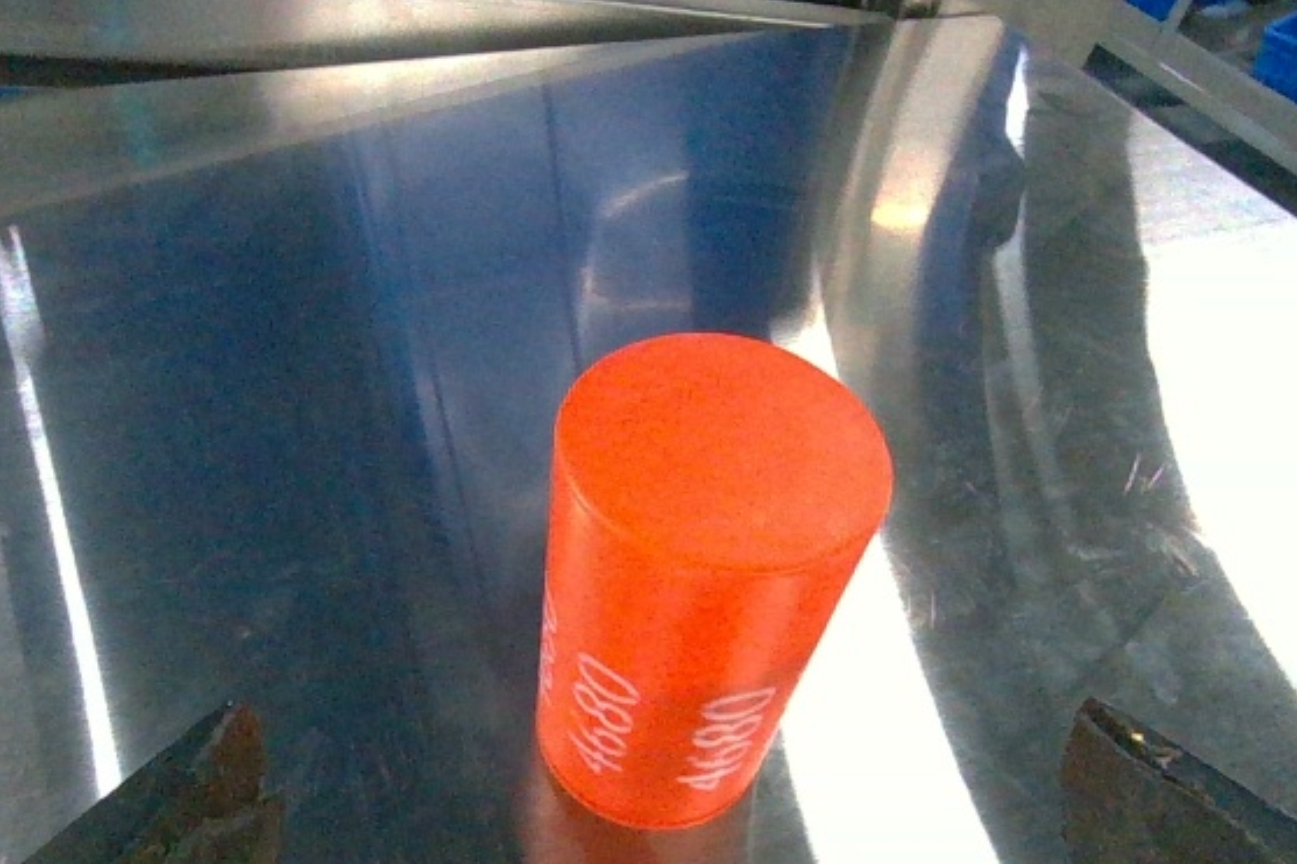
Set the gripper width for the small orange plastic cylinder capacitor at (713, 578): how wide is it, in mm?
44 mm.
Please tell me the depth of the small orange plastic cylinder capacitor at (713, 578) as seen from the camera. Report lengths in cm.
12.3 cm.
